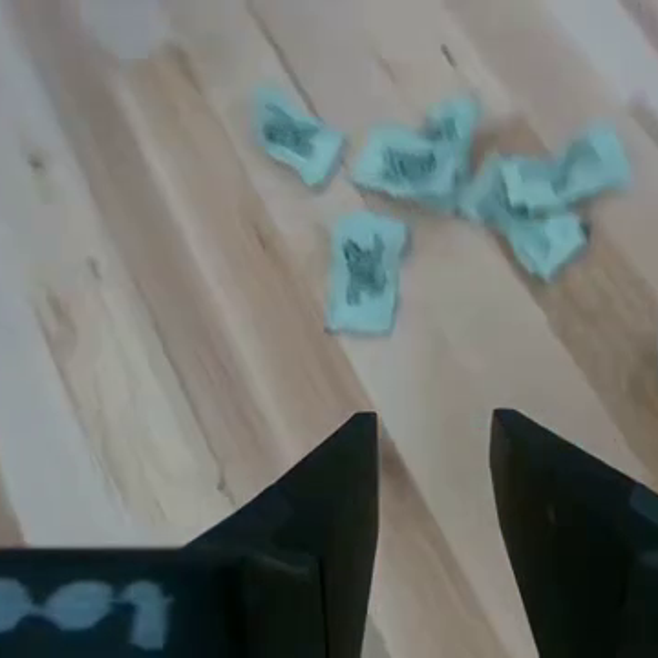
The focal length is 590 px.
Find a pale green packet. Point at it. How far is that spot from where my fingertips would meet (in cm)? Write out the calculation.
Where the fingertips would meet: at (441, 437), depth ≈ 11.0 cm
Pale green packet: at (298, 139), depth ≈ 30.8 cm
Forward = object depth - fingertip depth = 30.8 - 11.0 = 19.8 cm
Right of the fingertips ≈ -5.6 cm
Down from the fingertips ≈ -12.0 cm
Distance = √(forward² + right² + down²) = √(19.8² + (-5.6)² + (-12.0)²) = 23.8 cm
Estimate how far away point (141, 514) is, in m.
0.274
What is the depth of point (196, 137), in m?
0.319
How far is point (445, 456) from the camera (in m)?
0.263
